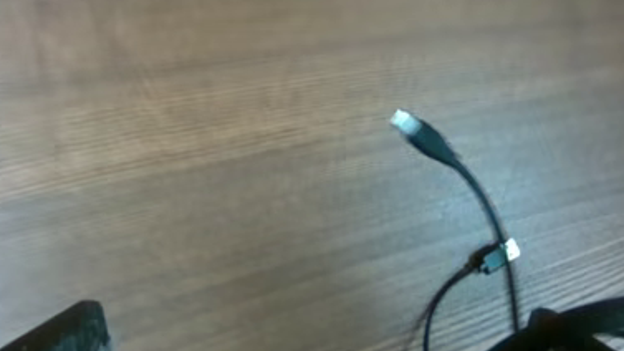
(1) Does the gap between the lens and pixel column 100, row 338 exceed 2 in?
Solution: yes
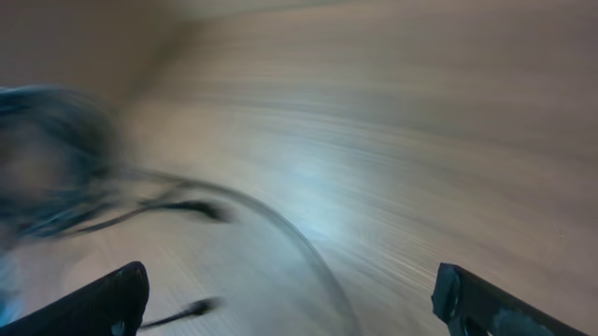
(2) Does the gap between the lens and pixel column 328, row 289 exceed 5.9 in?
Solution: yes
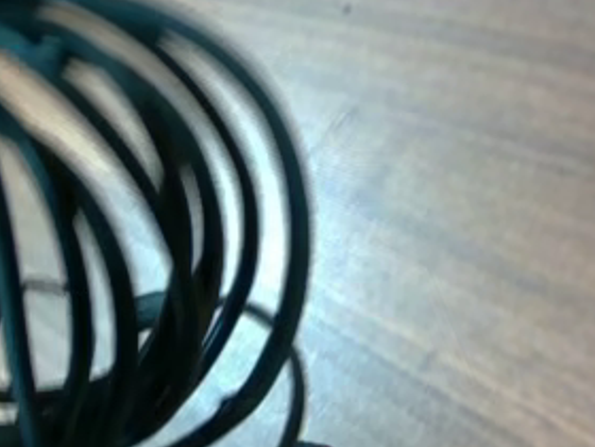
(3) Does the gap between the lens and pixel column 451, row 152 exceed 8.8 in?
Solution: yes
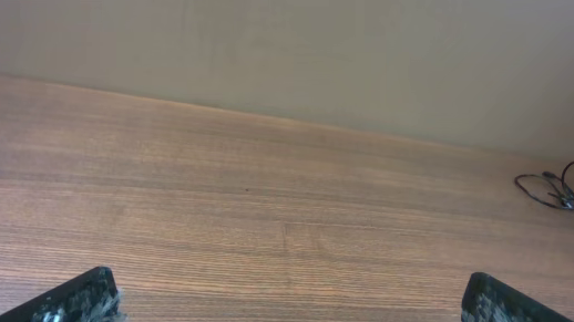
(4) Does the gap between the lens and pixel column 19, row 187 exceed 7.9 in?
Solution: yes
